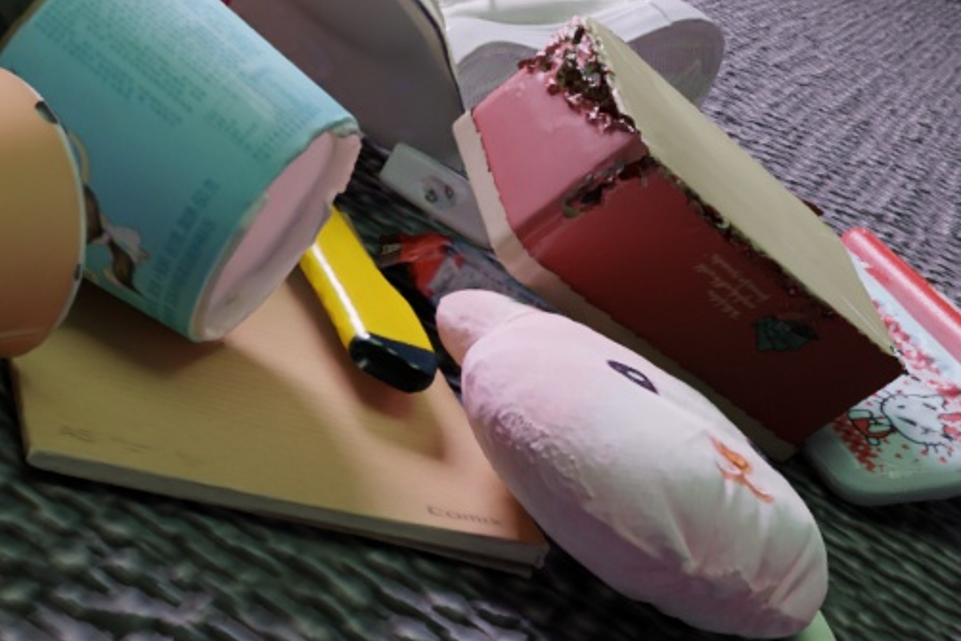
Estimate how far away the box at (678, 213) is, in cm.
61.2
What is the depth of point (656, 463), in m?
0.49
